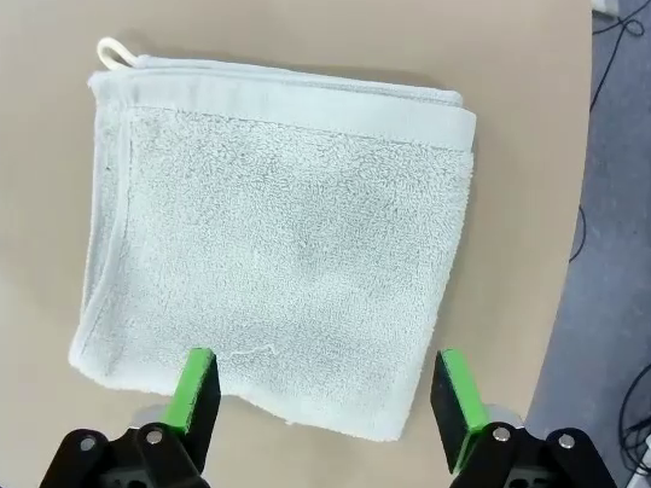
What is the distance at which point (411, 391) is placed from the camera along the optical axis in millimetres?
202

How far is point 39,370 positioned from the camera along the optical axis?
0.270 m

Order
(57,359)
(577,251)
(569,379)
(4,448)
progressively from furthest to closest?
1. (569,379)
2. (577,251)
3. (4,448)
4. (57,359)

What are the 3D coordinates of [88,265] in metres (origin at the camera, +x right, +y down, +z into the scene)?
(-0.129, 0.012, 0.215)

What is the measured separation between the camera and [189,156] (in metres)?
0.199

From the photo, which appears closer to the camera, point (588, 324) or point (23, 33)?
point (23, 33)

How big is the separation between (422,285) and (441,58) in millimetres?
107

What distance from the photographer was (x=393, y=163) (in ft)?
0.608

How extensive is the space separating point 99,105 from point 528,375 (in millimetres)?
274

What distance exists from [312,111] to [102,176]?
11.6cm

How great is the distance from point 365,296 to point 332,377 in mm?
44

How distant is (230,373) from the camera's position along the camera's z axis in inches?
8.20

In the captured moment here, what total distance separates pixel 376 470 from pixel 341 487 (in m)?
0.028

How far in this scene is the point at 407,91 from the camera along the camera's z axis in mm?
182

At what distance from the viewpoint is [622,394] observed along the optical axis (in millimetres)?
1109

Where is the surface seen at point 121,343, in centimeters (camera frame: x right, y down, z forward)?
(-10.4, 5.1, 20.3)

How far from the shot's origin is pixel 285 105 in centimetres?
19.2

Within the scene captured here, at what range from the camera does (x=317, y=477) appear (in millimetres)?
250

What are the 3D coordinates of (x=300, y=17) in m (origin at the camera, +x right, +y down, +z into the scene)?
(-0.013, -0.110, 0.193)

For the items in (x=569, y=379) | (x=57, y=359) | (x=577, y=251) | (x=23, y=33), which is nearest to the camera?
(x=23, y=33)

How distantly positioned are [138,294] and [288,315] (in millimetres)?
79

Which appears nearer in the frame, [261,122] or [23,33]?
[261,122]

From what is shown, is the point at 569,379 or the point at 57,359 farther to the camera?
the point at 569,379
